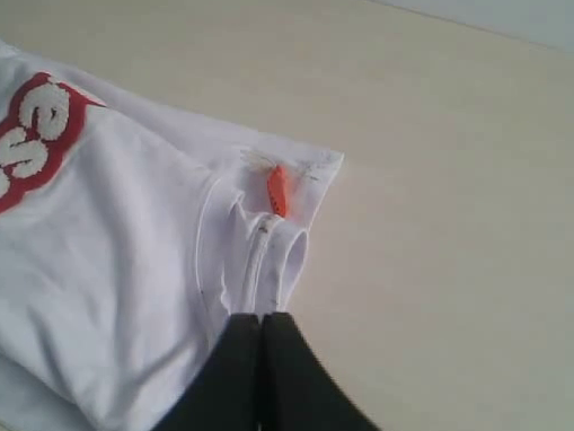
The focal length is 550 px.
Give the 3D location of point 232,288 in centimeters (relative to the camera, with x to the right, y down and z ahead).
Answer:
(-3.3, 4.4, 33.9)

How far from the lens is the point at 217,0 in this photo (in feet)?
1.752

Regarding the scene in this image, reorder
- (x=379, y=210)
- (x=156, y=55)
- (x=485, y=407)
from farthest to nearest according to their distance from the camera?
(x=156, y=55), (x=379, y=210), (x=485, y=407)

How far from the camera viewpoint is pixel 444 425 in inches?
13.00

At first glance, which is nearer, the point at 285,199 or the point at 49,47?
the point at 285,199

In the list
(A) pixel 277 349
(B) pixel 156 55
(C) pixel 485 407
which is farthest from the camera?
(B) pixel 156 55

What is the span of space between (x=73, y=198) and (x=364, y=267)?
0.203m

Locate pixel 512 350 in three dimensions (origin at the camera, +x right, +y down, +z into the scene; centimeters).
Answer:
(14.0, 8.4, 35.9)

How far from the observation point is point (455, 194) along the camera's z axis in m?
0.425

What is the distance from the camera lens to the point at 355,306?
366 millimetres

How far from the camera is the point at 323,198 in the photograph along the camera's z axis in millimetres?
413

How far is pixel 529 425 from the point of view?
335mm

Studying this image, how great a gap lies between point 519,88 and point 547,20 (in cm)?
6.8

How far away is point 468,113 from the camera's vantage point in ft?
1.554

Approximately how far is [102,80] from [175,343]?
23.2cm

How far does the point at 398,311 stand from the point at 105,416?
188mm

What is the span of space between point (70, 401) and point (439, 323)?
0.227 m

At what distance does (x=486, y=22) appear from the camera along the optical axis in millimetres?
526

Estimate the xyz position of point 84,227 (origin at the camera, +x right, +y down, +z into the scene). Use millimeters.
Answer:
(-133, 8, 359)

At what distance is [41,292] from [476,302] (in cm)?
27.4

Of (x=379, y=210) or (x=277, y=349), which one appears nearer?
(x=277, y=349)

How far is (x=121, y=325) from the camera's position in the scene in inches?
13.00
